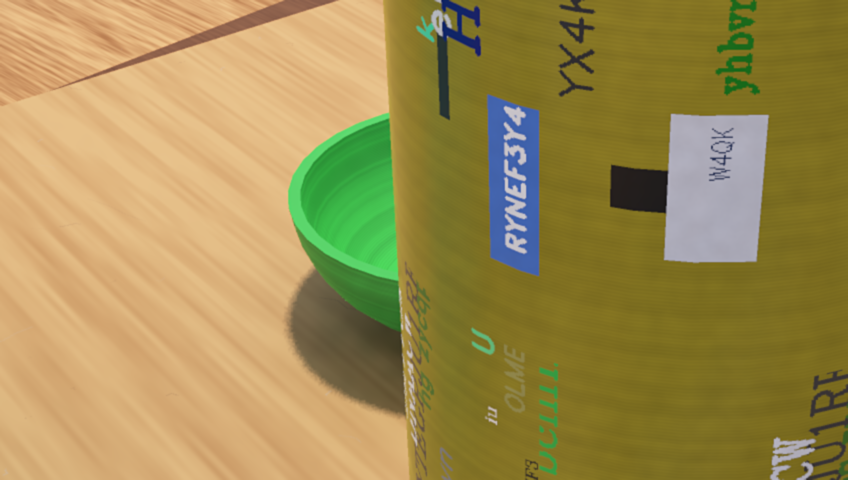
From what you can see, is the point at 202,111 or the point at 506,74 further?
the point at 202,111

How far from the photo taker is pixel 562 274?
0.683 ft

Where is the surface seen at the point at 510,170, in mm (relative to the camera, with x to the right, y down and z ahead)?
(11, -9, 205)

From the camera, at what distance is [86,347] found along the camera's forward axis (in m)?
0.392

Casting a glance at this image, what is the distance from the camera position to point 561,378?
217 millimetres

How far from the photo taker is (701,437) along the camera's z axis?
0.215m

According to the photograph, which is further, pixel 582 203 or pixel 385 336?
pixel 385 336

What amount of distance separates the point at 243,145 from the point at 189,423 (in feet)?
0.430

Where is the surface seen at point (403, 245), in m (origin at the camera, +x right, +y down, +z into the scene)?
(-0.003, 0.001, 0.238)

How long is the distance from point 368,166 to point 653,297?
21.9 centimetres

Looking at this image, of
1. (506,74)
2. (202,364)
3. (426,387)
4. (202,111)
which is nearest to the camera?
(506,74)

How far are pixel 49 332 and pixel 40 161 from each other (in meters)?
0.090

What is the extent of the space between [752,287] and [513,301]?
0.105ft

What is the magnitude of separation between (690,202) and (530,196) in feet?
0.068

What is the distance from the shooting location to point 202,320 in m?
0.400

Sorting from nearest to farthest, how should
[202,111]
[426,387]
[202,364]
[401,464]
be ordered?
[426,387]
[401,464]
[202,364]
[202,111]

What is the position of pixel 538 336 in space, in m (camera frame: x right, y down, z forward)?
(0.015, 0.013, 0.215)

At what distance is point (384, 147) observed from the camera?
420 mm

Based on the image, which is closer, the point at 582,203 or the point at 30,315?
the point at 582,203

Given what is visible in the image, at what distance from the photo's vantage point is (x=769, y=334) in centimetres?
20.7

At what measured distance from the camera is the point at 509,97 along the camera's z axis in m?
0.200

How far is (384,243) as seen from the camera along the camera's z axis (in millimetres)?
414
